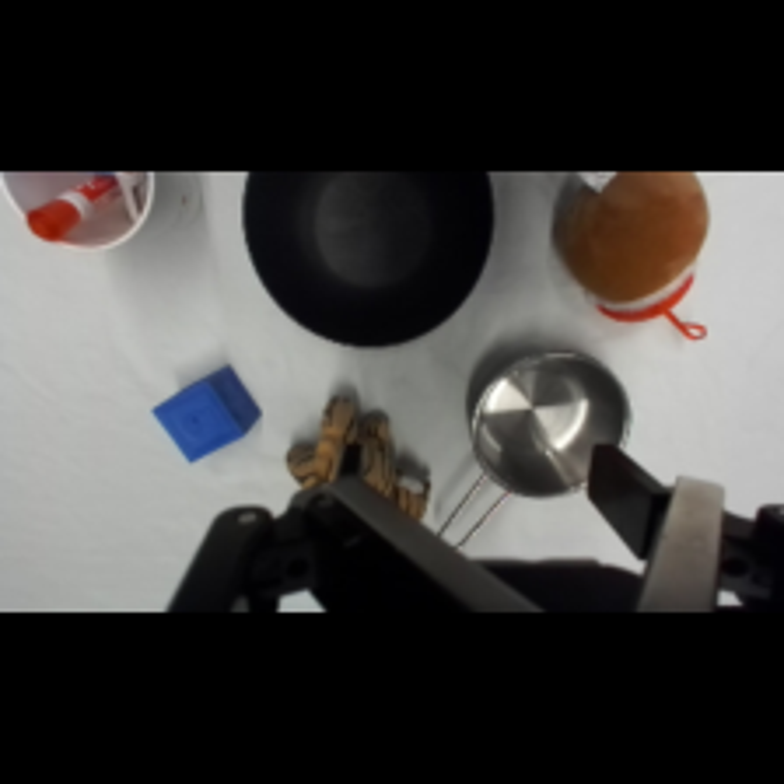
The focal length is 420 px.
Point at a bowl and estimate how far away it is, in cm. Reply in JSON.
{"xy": [369, 246], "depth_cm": 35.8}
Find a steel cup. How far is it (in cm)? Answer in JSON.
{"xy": [547, 421], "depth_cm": 40.6}
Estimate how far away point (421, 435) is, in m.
0.414
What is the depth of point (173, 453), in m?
0.414
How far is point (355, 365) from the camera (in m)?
0.392
